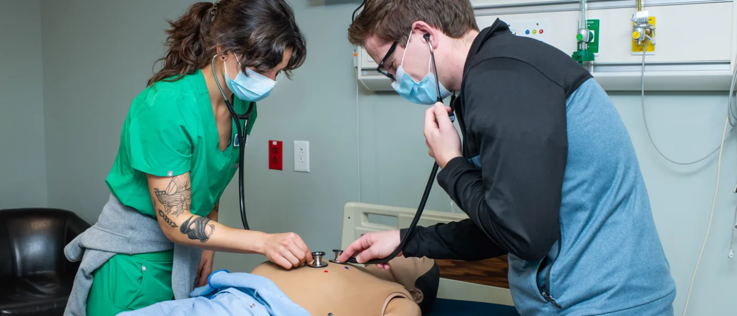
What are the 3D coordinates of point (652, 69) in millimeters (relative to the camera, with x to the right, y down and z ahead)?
(754, -235, 1508)

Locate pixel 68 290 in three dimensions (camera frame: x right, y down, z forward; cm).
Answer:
(-124, 55, 235)

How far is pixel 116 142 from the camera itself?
2.70m

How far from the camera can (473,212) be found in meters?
0.80

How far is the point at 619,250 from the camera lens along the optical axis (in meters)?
0.86

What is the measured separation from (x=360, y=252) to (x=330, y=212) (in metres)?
0.75

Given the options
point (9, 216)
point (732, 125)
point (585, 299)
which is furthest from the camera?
point (9, 216)

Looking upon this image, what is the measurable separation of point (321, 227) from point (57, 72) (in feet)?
5.86

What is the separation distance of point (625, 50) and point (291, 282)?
1.06 metres

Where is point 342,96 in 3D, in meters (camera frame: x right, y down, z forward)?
(-0.09, -0.22, 2.01)

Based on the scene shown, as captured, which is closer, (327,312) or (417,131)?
(327,312)

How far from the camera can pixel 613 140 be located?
0.84m

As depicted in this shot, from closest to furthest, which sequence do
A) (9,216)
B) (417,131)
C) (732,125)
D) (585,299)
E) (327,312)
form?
(585,299) → (327,312) → (732,125) → (417,131) → (9,216)

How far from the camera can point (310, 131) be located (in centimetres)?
209

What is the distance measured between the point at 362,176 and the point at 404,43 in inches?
40.9

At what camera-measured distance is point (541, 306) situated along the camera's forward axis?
36.2 inches

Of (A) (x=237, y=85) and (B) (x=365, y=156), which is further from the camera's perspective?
(B) (x=365, y=156)

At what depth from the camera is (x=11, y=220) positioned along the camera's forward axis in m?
2.55

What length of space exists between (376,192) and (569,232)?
118 centimetres

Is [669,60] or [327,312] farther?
[669,60]

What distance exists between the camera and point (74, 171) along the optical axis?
2918 mm

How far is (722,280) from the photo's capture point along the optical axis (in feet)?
5.07

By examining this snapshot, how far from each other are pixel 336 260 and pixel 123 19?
1.76m
